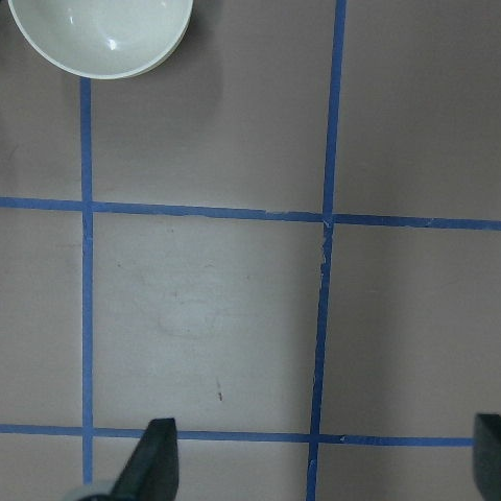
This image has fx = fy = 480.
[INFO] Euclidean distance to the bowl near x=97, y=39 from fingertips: 432 millimetres
